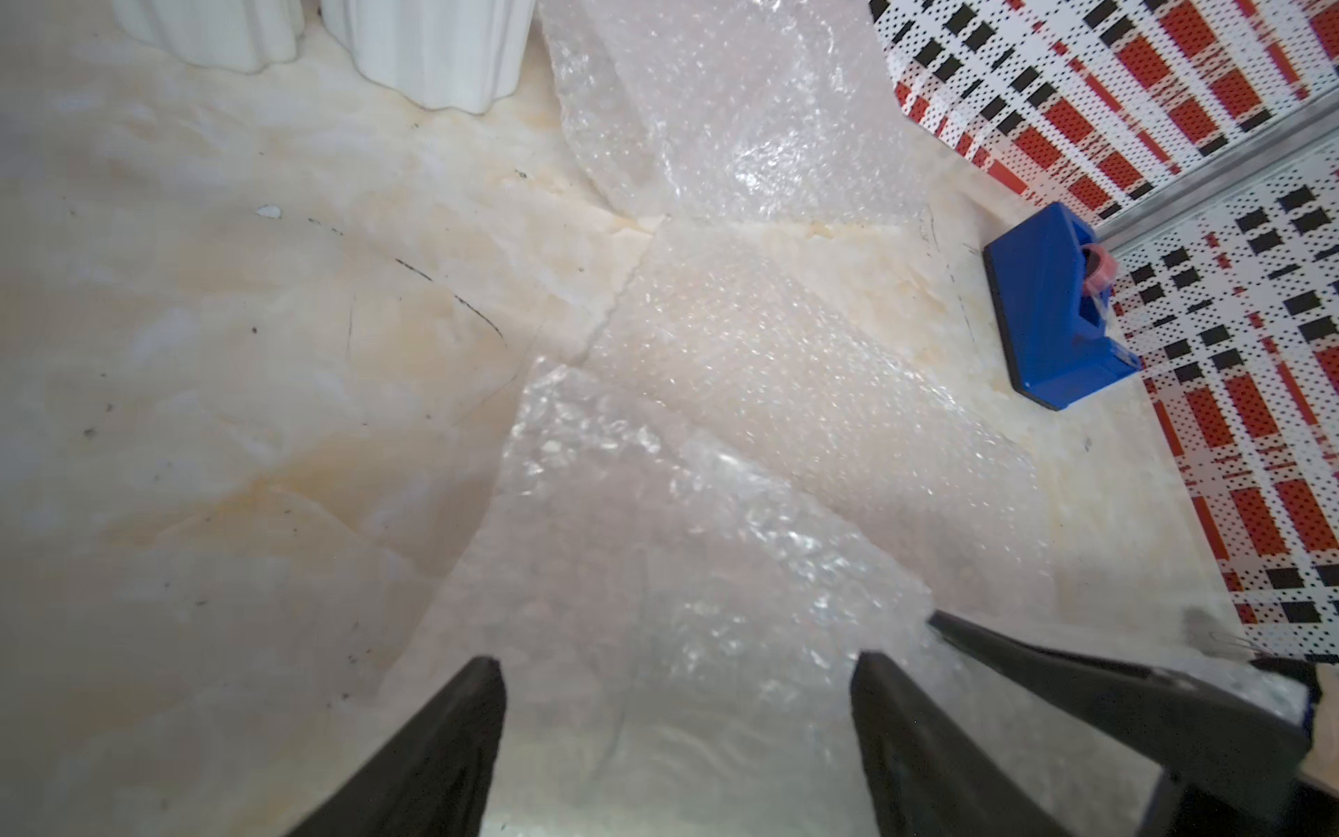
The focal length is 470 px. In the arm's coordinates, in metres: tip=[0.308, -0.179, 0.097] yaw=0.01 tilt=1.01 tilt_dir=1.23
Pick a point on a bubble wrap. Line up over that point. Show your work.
Bubble wrap: pixel (718, 338)
Spot straight below the gripper: (560, 672)
Error right in the image ≈ 0.066 m
Error up in the image ≈ 0.144 m
Image right, in the arm's axes = (cos(yaw), sin(yaw)) = (cos(0.01), sin(0.01)) = (1.000, 0.010)
Image up, in the arm's axes = (-sin(yaw), cos(yaw)) = (-0.010, 1.000)
Move = error right · image right + error up · image up = 0.066 · (1.000, 0.010) + 0.144 · (-0.010, 1.000) = (0.065, 0.145) m
Goal = tip + move = (0.308, -0.179) + (0.065, 0.145) = (0.373, -0.034) m
Distance to move = √(0.065² + 0.145²) = 0.159 m
Lined up before the move (within 0.02 m)? 0.159 ≥ 0.02, so no
